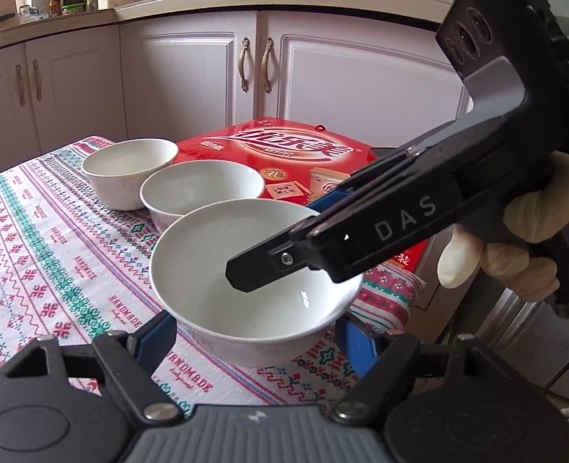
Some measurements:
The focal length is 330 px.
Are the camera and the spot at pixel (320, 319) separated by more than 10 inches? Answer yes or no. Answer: No.
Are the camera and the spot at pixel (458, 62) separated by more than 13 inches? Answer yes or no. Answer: No.
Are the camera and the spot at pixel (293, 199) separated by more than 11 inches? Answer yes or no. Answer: Yes.
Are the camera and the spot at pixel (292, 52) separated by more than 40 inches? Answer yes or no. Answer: No.
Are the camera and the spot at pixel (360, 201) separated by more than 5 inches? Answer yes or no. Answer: No.
